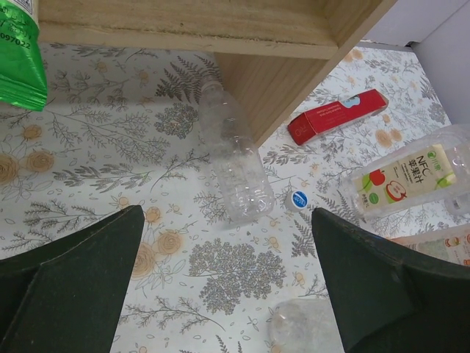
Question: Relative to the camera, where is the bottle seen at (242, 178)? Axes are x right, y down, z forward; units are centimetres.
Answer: [1.8, -0.1, 38.9]

